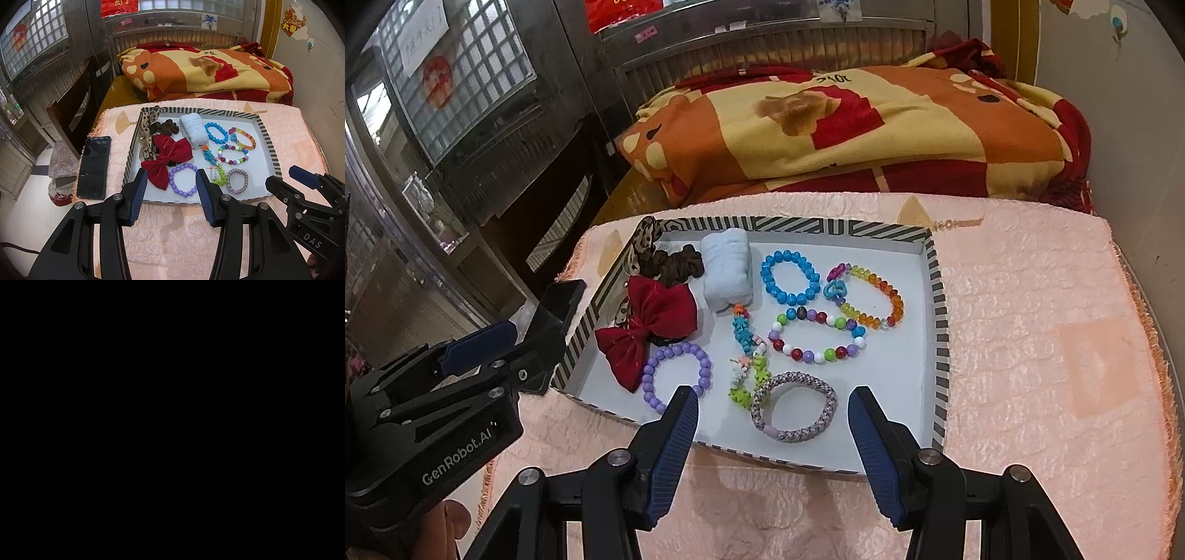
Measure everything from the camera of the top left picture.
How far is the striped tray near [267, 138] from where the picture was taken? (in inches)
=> 10.8 inches
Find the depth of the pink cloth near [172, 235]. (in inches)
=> 7.6 inches
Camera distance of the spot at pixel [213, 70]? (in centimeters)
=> 33.4 centimeters
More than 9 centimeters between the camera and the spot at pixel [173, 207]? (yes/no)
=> yes
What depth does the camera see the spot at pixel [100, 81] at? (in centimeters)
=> 59.2 centimeters
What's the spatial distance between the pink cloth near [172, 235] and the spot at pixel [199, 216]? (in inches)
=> 2.4 inches
